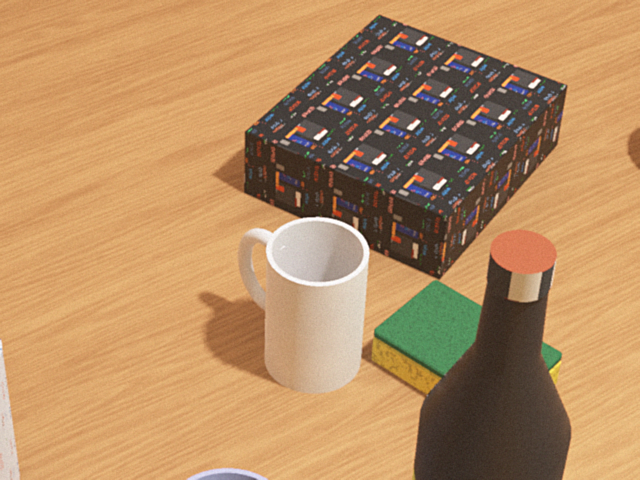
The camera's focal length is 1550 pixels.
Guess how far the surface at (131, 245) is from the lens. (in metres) 1.143m
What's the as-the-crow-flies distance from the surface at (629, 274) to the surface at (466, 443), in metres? 0.431m
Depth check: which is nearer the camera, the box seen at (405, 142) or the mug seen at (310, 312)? the mug
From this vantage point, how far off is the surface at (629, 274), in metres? 1.139m
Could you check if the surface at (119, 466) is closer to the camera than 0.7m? no
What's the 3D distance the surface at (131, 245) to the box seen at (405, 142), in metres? 0.216m
